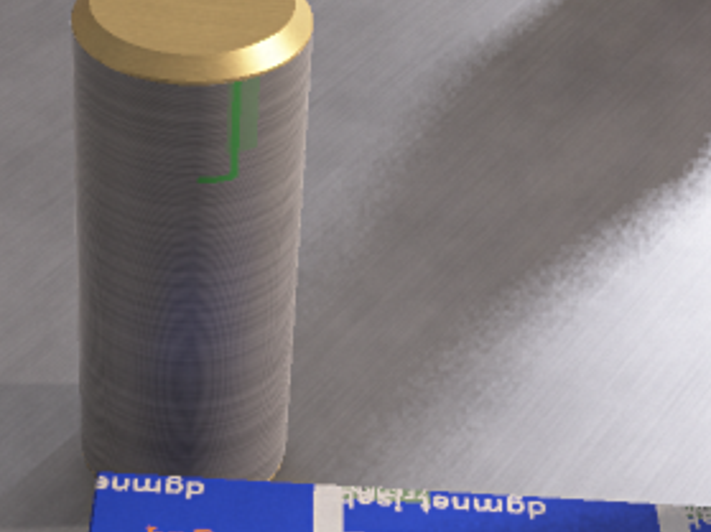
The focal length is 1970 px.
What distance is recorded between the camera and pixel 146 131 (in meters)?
0.419

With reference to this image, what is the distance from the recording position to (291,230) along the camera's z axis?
454 millimetres

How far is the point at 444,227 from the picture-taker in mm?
597

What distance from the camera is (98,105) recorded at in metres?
0.423

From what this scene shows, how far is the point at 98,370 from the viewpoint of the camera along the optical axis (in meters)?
0.470

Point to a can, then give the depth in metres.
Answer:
(187,212), 0.430 metres

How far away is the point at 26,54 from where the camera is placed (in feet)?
2.165

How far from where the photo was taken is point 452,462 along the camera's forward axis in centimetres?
51.4
